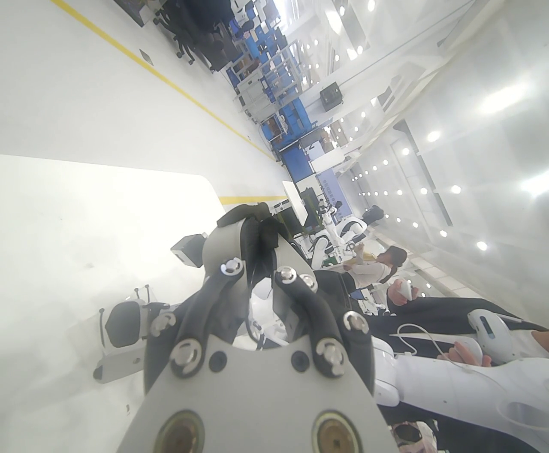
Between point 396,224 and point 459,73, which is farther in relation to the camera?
point 396,224

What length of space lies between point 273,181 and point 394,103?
11.970 feet

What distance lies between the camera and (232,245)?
0.109 m

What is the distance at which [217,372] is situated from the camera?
59 millimetres

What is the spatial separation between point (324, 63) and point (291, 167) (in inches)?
112.55

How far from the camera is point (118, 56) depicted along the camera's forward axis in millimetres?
1642

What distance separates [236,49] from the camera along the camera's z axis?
376.7cm

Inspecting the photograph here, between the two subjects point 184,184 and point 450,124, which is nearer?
point 184,184

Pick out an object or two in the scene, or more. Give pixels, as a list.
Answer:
- thin dark strand (249, 315)

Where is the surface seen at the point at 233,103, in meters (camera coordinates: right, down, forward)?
(-0.718, -2.820, 4.434)

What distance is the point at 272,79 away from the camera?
483.5cm

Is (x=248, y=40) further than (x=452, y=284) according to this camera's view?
No

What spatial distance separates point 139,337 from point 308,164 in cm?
631.9

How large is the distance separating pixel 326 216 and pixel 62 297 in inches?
96.83

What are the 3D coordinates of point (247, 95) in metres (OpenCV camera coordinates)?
(-0.429, -3.402, 5.014)

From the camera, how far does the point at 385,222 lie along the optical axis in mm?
6980

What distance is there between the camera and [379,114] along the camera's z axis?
216.63 inches

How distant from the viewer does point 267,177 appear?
175.53 inches
